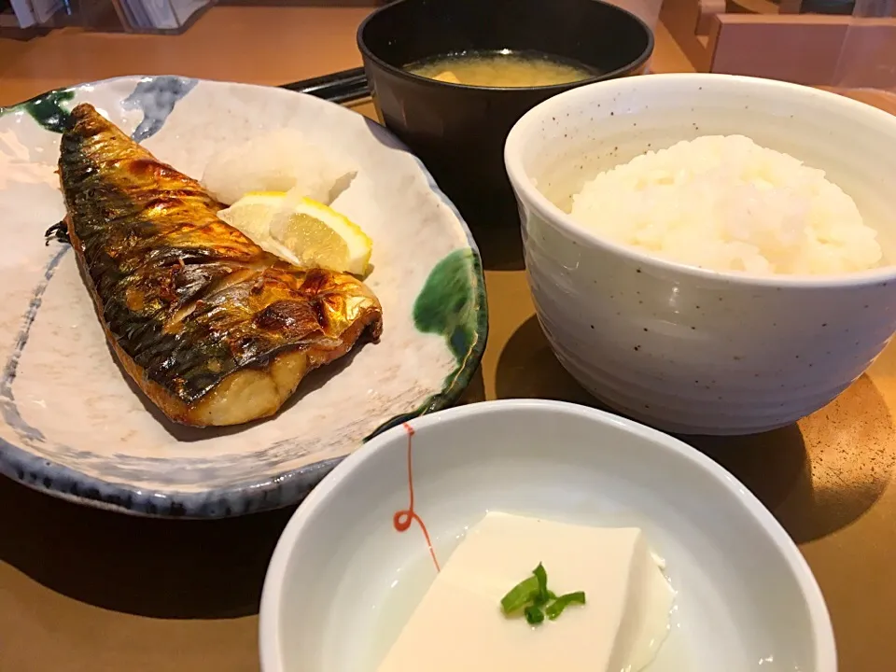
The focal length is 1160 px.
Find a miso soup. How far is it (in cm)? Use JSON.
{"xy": [501, 68], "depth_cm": 53.0}
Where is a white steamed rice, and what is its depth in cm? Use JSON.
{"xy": [730, 211], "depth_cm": 35.0}
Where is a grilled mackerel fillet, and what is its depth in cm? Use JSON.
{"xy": [196, 287], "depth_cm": 40.8}
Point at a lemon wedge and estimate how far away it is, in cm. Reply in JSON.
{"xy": [301, 231], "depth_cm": 45.1}
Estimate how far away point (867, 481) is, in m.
0.371
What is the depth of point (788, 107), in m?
0.389
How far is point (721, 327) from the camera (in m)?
0.325
